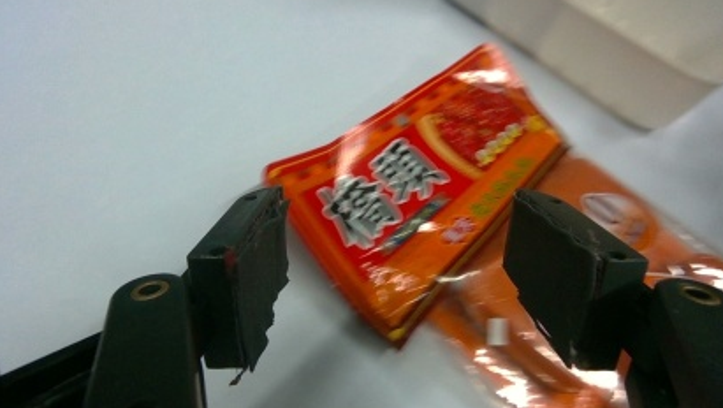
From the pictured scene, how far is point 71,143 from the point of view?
0.171 m

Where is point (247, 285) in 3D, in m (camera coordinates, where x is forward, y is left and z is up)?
(0.074, 0.022, -0.016)

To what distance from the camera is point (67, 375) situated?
6.1 centimetres

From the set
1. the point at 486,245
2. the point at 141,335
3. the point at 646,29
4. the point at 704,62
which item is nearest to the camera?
the point at 141,335

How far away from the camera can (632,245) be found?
179mm

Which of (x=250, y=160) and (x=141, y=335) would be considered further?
(x=250, y=160)

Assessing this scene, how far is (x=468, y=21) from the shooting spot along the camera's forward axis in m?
0.318

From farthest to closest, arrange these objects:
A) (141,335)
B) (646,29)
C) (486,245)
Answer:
(646,29)
(486,245)
(141,335)

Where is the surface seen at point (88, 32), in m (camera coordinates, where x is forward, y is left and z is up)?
(0.215, 0.154, 0.097)

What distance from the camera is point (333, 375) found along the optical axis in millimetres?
139

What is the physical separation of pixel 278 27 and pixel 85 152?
0.146 meters

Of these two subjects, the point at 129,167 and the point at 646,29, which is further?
the point at 646,29

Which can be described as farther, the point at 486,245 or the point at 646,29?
the point at 646,29

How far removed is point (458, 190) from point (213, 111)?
132 millimetres

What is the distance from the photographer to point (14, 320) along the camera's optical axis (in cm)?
12.8

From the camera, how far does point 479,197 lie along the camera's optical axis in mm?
183

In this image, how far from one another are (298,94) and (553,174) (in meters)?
0.148

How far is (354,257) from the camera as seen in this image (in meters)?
0.154

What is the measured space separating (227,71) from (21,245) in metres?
0.131

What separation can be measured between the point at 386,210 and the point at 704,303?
0.117 m

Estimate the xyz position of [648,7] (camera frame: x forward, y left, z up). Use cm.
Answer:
(33.1, -25.2, 17.2)

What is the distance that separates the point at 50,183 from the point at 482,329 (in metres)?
0.188

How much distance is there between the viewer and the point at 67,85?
0.190 m
